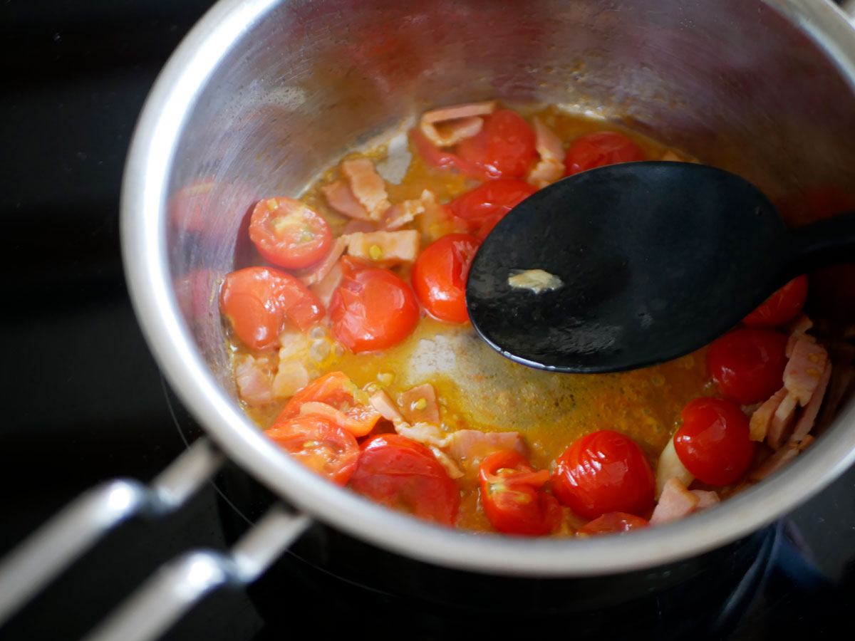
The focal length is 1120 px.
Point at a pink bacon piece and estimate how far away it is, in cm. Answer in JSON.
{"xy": [454, 122], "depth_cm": 36.1}
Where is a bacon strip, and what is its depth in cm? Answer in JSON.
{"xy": [811, 409], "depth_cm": 29.4}
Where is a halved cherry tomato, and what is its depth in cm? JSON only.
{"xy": [406, 478], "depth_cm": 28.8}
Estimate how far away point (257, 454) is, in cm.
22.7
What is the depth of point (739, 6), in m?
0.299
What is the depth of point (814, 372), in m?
0.296
